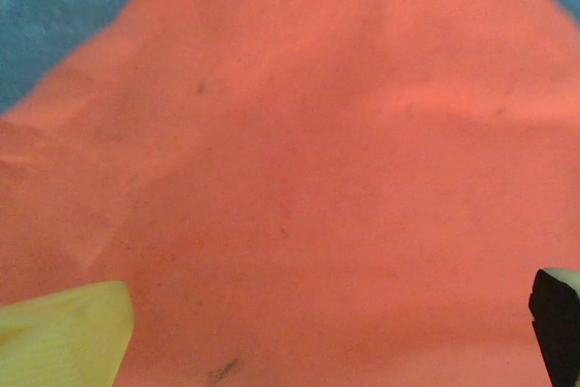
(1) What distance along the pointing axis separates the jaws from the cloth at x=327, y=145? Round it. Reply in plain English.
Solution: Something like 4 in.
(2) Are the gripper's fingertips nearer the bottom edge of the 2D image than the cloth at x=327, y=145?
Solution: Yes.
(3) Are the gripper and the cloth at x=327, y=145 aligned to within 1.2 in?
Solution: yes
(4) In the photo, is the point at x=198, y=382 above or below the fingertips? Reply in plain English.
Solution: The point at x=198, y=382 appears below the fingertips in the photo.
